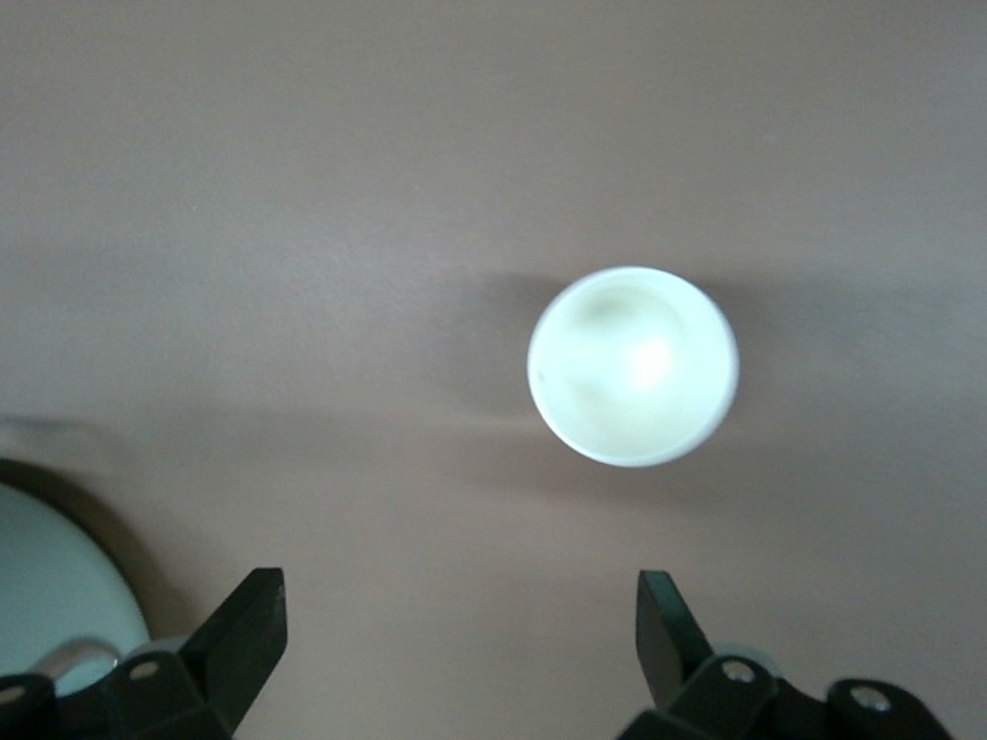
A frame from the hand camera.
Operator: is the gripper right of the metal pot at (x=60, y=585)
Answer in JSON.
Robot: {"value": true}
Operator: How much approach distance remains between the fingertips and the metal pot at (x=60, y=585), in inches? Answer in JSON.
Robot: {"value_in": 5.2}
